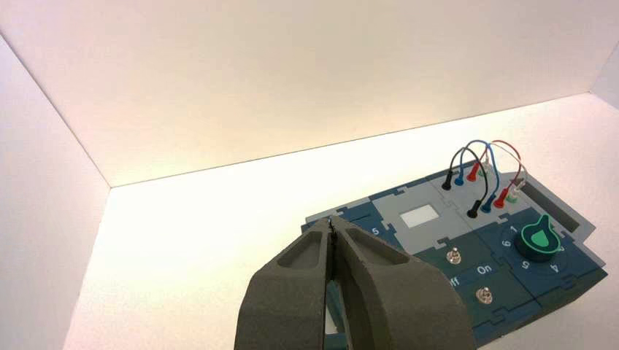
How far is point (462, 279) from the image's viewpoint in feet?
1.207

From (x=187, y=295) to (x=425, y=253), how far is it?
0.349 metres

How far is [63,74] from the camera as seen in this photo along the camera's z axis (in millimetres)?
470

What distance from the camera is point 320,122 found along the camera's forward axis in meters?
0.642

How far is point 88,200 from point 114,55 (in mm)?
262

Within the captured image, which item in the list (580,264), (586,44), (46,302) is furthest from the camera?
(586,44)

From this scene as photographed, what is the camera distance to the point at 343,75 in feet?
1.893

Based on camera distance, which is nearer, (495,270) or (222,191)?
(495,270)

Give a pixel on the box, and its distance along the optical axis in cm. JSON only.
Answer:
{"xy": [467, 241], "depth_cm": 40.2}

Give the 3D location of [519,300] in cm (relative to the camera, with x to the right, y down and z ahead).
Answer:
(23.5, 13.9, 34.8)

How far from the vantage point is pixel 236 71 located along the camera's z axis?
0.525 meters

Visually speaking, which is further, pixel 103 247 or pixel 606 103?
pixel 606 103

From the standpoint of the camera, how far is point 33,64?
0.454m

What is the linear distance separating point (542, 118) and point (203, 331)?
2.579 ft

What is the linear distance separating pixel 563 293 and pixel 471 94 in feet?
1.489

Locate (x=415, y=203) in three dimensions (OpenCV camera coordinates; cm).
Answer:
(15.2, 4.0, 44.7)

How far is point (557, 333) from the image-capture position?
393 mm

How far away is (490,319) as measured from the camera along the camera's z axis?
337 mm
